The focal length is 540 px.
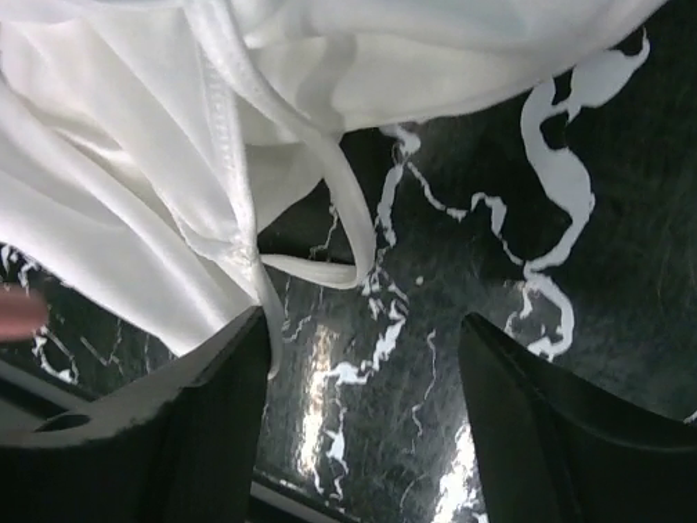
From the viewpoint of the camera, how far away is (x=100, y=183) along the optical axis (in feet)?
0.536

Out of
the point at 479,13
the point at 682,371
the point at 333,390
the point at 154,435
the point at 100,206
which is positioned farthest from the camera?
the point at 333,390

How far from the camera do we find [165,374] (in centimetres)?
10.0

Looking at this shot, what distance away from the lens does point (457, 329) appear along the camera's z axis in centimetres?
17.4

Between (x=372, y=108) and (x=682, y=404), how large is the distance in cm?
12.3

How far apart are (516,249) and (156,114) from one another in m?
0.104

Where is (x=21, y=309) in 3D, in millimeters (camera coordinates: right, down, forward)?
(-64, 9, 107)

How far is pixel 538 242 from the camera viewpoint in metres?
0.150

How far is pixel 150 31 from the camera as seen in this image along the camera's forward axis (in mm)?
123

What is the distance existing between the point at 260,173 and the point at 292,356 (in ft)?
0.275

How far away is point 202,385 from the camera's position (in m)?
0.094

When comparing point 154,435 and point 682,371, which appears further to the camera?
point 682,371

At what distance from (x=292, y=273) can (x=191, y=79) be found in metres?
0.079

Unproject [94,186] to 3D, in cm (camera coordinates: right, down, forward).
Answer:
(-7.6, -2.3, 16.4)

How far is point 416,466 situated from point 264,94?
0.501 feet

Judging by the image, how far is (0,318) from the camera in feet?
0.339

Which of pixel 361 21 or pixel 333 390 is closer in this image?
pixel 361 21

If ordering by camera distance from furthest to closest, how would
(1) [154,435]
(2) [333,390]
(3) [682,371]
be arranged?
1. (2) [333,390]
2. (3) [682,371]
3. (1) [154,435]

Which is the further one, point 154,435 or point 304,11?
point 304,11

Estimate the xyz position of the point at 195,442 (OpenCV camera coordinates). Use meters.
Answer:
(-0.025, 0.029, 0.088)

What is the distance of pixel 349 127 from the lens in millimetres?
143

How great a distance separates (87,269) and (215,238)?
54 millimetres

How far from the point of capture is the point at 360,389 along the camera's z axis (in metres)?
0.202
